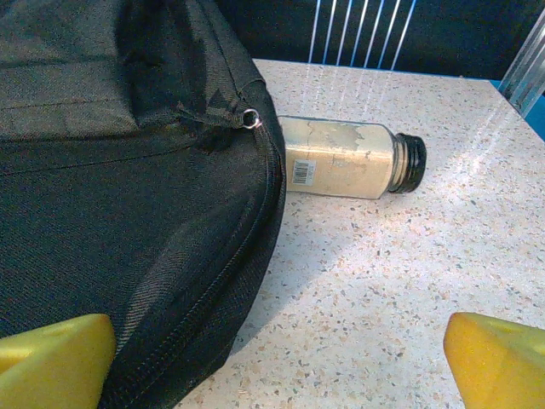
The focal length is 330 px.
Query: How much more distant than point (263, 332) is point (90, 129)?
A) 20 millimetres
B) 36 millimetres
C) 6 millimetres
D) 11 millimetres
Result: B) 36 millimetres
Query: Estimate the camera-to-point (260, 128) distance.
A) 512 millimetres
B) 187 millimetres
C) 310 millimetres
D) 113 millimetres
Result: B) 187 millimetres
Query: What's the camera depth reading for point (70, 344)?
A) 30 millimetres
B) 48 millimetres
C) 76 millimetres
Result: C) 76 millimetres
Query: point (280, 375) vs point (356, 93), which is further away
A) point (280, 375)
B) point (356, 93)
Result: B) point (356, 93)
